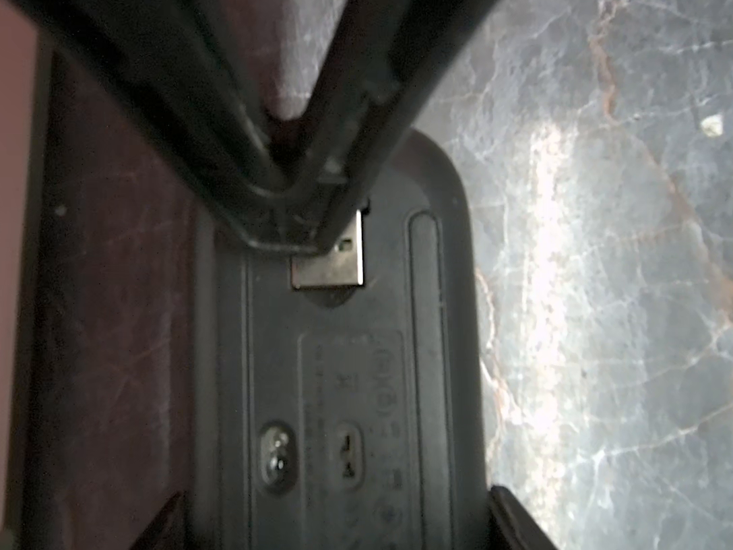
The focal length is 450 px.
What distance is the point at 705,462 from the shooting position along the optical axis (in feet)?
0.35

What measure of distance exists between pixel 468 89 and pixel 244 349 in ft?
0.24

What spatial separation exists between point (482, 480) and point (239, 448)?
4.0cm

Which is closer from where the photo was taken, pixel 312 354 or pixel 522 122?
pixel 312 354

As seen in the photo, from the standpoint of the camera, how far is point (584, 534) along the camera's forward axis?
0.10 metres

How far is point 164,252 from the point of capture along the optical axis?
9.9 centimetres

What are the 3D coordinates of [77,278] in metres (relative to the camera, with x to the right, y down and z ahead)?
(-0.065, 0.001, 0.097)

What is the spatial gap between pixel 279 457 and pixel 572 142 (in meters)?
0.09

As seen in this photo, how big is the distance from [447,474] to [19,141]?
0.10m

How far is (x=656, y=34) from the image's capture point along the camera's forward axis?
0.11 meters

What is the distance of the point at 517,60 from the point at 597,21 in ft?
0.07

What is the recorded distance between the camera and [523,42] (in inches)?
4.11

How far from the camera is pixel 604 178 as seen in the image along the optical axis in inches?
4.14

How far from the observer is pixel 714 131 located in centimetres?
10.7

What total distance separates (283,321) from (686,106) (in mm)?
102

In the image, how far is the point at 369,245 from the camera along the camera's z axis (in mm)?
77

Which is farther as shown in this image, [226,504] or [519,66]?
[519,66]

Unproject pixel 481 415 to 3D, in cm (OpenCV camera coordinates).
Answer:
(1.9, 2.2, 8.0)

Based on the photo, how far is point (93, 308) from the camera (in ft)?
0.32

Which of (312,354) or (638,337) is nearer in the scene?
(312,354)

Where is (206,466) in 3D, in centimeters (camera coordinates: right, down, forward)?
(-2.6, 2.9, 7.4)
